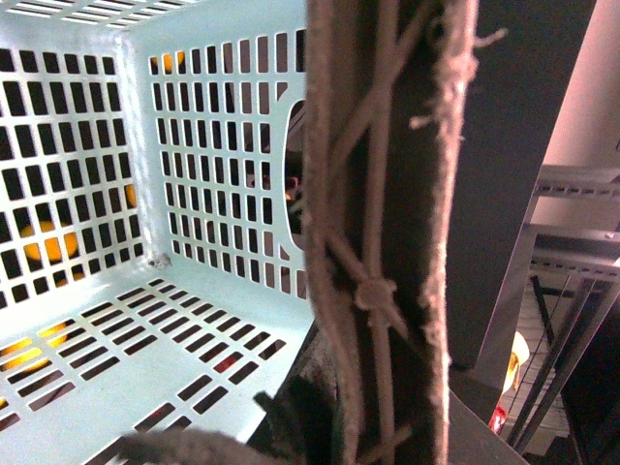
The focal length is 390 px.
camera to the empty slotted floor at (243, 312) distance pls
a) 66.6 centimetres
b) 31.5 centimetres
b
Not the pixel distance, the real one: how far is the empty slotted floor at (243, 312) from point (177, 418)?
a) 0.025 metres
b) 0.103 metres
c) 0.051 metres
b
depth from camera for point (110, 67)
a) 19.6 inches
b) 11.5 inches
b
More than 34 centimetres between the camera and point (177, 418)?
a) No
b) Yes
a
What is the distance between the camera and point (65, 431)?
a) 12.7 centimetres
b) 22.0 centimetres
b
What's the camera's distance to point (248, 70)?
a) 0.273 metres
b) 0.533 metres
a
